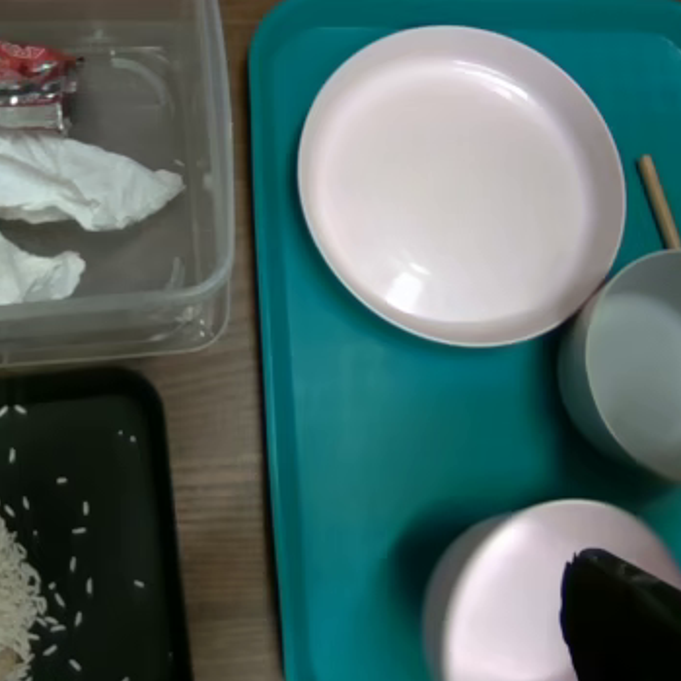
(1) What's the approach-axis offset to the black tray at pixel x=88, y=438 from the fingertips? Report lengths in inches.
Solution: 7.8 inches
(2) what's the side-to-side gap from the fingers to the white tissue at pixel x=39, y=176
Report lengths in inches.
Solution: Left: 4.2 inches
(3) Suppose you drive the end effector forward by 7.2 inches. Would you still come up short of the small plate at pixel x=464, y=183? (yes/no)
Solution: Yes
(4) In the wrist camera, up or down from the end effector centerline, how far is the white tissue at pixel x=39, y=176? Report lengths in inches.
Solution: Up: 0.6 inches
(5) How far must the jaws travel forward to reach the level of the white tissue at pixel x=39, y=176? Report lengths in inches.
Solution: 9.1 inches
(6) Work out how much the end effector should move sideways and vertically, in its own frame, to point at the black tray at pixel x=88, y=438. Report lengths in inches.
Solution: Left: 3.5 inches, then down: 4.3 inches
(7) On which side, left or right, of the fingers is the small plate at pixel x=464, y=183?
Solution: Right
